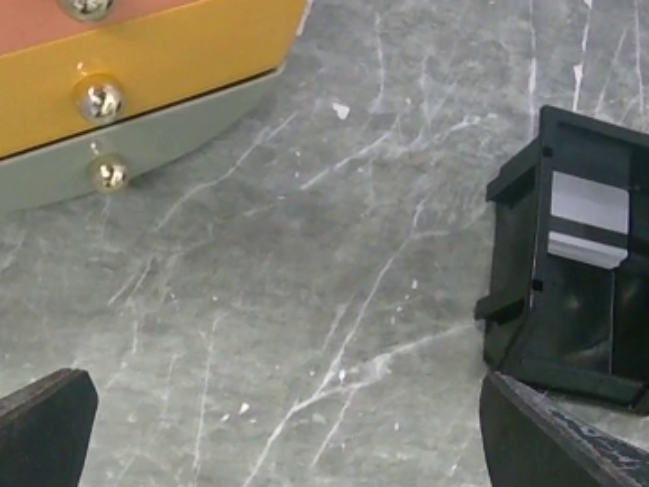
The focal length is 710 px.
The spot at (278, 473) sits 0.428 meters from the camera.
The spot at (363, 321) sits 0.472 meters from the camera.
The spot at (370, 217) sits 0.497 meters from the camera.
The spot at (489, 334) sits 0.482 meters from the camera.
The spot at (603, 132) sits 0.473 meters from the camera.
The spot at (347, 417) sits 0.449 meters from the camera.
